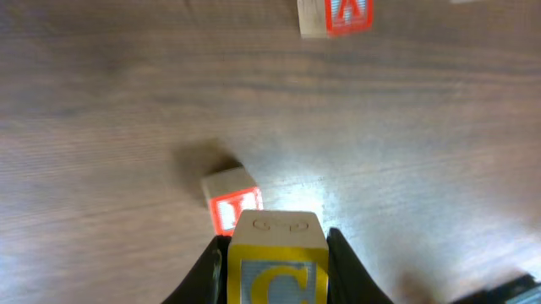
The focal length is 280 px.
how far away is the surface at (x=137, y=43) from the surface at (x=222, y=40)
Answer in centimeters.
4.4 centimeters.

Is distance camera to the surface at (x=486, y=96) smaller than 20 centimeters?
No.

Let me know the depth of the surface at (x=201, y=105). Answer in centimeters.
16.2 centimeters.

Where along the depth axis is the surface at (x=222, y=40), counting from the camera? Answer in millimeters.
154 millimeters.

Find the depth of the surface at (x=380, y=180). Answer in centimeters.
23.9 centimeters.

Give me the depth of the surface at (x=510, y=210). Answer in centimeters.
34.4 centimeters.

